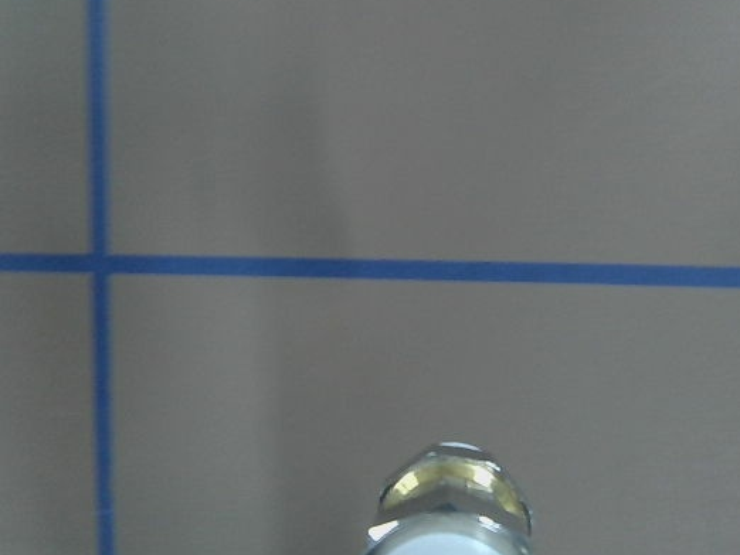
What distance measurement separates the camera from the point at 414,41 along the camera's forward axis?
1.046 ft

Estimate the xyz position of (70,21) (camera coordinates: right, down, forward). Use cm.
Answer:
(-15.3, -13.0, 34.5)

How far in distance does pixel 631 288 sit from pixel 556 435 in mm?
82

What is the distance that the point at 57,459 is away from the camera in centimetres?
37.3

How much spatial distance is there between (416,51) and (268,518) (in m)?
0.255

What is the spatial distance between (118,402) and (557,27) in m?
0.297

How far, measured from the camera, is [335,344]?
0.340 m

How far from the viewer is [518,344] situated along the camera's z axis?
0.325m

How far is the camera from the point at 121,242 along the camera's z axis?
35.4 cm

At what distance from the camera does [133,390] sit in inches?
14.23

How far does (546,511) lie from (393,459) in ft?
0.272

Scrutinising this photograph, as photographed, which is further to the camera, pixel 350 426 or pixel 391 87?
pixel 350 426

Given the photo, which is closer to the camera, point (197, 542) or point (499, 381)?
point (499, 381)

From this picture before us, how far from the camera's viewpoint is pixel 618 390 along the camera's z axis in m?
0.319

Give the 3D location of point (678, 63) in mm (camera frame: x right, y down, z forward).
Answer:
(142, -99, 301)

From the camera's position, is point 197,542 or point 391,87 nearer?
point 391,87

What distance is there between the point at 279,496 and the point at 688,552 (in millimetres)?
213

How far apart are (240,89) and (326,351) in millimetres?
139

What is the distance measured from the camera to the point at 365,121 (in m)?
0.326

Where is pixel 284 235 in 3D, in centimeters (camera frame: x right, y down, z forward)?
(-4.4, -2.1, 33.9)

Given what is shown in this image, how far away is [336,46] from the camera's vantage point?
0.325 m
